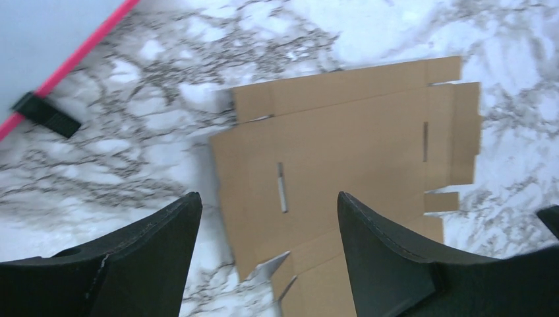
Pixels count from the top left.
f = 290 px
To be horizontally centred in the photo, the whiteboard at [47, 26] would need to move right.
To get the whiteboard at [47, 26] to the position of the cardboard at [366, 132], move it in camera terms 8.0 inches right, 1.4 inches down and 6.4 inches forward.
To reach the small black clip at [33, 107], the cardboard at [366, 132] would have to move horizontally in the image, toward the left.
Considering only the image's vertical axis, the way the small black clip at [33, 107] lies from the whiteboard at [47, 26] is down.
